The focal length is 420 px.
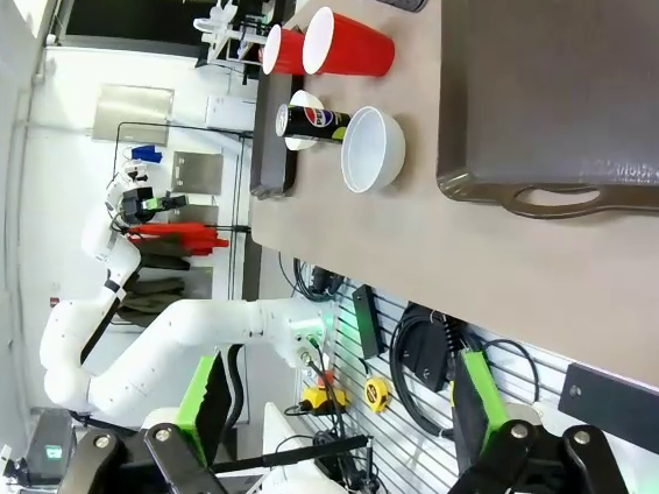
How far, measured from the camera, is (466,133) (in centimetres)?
42.0

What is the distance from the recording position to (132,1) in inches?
129.38

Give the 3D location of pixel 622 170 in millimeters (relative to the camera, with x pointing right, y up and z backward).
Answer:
(219, 57, -260)

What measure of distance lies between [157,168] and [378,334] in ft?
11.48

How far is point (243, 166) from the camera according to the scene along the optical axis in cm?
411.1

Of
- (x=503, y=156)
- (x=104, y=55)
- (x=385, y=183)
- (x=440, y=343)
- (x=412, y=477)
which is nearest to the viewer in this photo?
(x=503, y=156)

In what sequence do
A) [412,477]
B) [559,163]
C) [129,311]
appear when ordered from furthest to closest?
[129,311] → [412,477] → [559,163]

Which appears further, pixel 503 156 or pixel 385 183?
pixel 385 183

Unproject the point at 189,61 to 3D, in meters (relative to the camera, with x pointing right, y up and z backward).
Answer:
(-1.361, 1.791, -3.669)

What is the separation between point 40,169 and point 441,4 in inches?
156.08

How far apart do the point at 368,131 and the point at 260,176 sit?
0.58m

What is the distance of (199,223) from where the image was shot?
3.96 metres

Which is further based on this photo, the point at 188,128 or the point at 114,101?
the point at 188,128

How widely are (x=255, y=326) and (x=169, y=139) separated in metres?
3.27

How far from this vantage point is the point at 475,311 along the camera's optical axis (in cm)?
41.0

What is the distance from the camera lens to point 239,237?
4.30 metres

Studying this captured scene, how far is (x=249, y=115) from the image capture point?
397.3 centimetres

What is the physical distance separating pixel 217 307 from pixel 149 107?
3311 millimetres

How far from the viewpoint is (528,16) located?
1.083 ft

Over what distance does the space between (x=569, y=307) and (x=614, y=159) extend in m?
0.12

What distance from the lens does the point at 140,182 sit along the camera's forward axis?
1015 millimetres

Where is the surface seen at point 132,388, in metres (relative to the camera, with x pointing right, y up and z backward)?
(-0.451, -0.323, -0.857)
